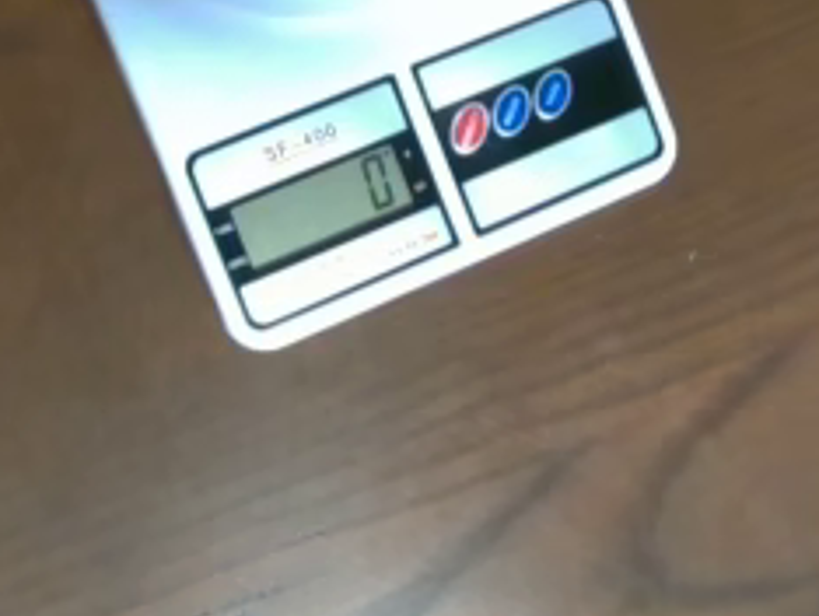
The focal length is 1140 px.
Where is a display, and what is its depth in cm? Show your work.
Location: (351, 194)
Opposite edges: (244, 238), (399, 174)
Apparent size = sqrt((399 - 244)^2 + (238 - 174)^2) = 168 px
True size ≈ 5.0 cm
Depth = focal length * true size / apparent size = 1140 * 5.0 / 168 = 33.9 cm
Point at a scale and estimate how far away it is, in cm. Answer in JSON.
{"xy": [383, 71], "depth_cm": 34.2}
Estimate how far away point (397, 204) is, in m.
0.341
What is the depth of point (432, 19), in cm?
34.7
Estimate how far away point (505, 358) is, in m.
0.356
